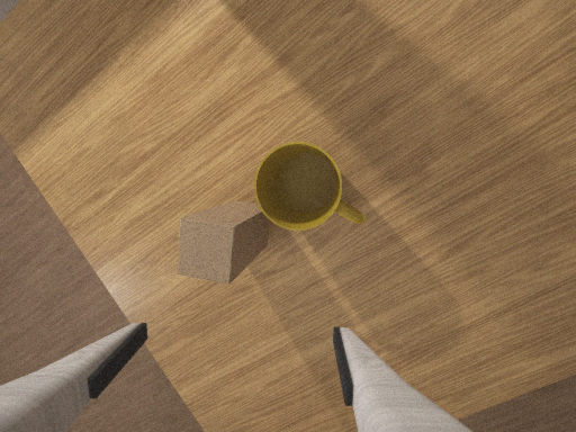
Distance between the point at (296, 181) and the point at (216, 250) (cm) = 15.4
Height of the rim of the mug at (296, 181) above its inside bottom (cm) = 7.6
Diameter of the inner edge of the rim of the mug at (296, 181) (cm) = 8.4
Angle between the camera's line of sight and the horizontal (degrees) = 76
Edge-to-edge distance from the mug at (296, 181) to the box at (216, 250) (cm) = 0.9
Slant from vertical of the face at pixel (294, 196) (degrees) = 90
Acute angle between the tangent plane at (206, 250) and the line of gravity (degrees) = 90
